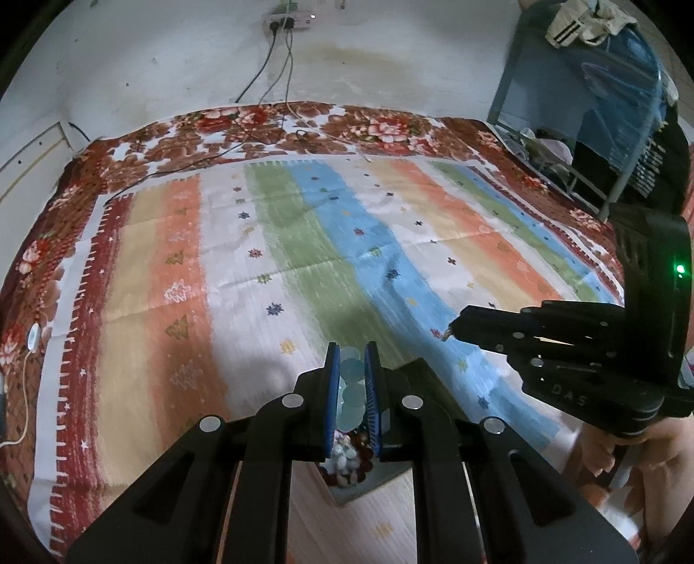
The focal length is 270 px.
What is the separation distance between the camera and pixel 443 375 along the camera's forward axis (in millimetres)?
309

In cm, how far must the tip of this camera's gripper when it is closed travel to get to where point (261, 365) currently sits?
19.4

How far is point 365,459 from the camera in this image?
23.1 centimetres

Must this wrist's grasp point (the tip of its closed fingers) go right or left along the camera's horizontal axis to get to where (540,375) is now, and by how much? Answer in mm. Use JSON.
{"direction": "right", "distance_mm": 93}

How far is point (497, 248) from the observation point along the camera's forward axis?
550 millimetres

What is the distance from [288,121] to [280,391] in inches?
36.39

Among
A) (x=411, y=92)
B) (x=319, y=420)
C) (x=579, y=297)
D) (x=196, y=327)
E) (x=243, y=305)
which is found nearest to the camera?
(x=319, y=420)

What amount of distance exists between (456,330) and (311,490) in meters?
0.201

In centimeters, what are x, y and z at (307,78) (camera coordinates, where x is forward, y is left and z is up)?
(82.0, 17.7, 83.8)

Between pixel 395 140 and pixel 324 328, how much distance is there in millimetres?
874

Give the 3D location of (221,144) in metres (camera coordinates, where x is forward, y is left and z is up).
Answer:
(0.675, 0.406, 0.446)

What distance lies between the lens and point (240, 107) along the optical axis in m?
0.798

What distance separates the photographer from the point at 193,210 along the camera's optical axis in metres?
0.456

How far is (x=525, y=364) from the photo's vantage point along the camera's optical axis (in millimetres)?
114

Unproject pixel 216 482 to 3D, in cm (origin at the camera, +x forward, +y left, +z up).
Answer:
(4.7, 3.4, -4.9)

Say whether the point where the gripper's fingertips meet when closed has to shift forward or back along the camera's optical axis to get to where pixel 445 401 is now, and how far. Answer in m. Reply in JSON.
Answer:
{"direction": "forward", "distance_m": 0.105}

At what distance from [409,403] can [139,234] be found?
0.548 m

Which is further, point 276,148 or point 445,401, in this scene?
point 276,148

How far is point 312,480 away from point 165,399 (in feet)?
0.596

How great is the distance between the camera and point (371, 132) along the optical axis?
0.897m

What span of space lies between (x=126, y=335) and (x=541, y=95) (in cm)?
224.2

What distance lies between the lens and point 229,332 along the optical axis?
11.98 inches

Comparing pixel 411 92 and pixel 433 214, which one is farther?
pixel 411 92

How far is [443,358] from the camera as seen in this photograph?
1.071 ft

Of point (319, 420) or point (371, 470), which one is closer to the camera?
point (319, 420)

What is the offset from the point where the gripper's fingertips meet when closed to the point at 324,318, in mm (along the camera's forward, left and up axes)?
(218, 35, -7)

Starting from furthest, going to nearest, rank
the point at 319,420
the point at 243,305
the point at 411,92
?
the point at 411,92 → the point at 243,305 → the point at 319,420
